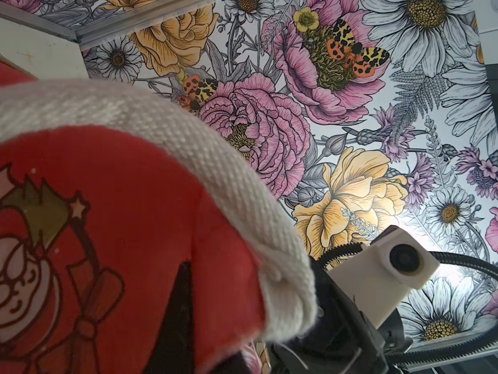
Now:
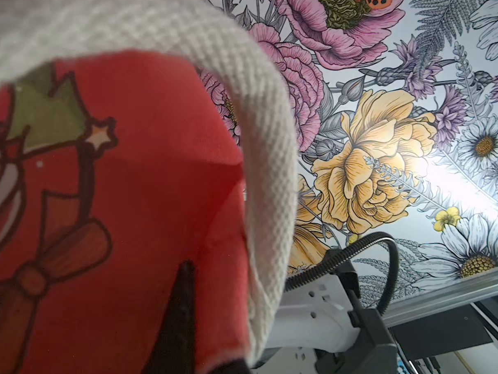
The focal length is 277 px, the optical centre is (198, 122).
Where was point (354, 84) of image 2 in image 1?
[337, 139]
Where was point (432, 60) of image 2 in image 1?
[406, 128]
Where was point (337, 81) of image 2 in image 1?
[322, 134]
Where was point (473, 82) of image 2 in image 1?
[440, 153]
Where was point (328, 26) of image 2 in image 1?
[318, 84]
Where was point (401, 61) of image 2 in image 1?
[379, 125]
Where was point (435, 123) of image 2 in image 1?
[407, 186]
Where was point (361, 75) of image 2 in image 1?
[344, 132]
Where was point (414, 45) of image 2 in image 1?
[391, 113]
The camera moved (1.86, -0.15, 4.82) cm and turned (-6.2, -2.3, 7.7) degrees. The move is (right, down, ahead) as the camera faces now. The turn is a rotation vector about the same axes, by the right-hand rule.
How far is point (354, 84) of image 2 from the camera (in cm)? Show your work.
Same point in image 1: (337, 139)
Lens distortion: small
Without the rotation = (337, 139) rotated by (6.2, 2.3, -7.7) degrees = (351, 89)
Parallax in y = 89 - 84 = 5 px, too small to triangulate
Depth ≈ 66.3 cm
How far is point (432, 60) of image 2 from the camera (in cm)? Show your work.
Same point in image 1: (406, 128)
Lens distortion: small
Without the rotation = (406, 128) rotated by (6.2, 2.3, -7.7) degrees = (423, 68)
Parallax in x = 423 - 432 = -9 px, too small to triangulate
Depth ≈ 63.7 cm
